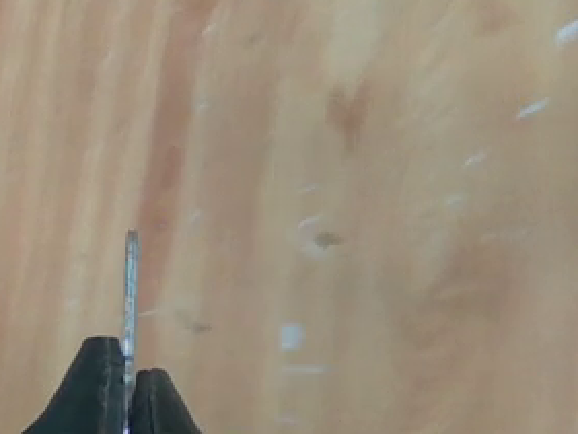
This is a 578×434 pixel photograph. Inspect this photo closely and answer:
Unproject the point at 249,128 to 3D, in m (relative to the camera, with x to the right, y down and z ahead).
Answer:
(-0.015, -0.030, 0.310)

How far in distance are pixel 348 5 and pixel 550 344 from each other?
128mm

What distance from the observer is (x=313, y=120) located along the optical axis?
0.304 metres

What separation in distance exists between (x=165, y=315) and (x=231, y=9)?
0.112 m

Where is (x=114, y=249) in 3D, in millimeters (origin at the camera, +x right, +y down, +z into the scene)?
(-63, 12, 314)

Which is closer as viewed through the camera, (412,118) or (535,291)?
(535,291)

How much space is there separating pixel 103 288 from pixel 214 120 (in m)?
0.071

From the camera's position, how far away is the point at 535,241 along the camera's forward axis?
0.274m

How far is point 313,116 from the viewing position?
30.4cm

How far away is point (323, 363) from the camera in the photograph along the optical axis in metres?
0.283

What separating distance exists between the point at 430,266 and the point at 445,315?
1.6cm

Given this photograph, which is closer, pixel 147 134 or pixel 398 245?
pixel 398 245

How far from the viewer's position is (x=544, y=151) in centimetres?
28.0

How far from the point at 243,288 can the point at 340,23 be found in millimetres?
95

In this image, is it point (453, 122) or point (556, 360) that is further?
point (453, 122)

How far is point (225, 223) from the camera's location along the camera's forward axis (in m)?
0.304

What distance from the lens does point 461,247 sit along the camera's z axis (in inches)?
11.02

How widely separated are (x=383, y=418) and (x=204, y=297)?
7.1cm

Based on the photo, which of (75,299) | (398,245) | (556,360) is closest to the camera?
(556,360)

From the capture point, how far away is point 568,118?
28.0 cm

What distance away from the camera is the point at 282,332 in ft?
0.948

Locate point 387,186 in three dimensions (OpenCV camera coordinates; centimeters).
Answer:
(3.0, -0.9, 29.1)

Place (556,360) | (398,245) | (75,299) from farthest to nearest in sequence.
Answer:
1. (75,299)
2. (398,245)
3. (556,360)
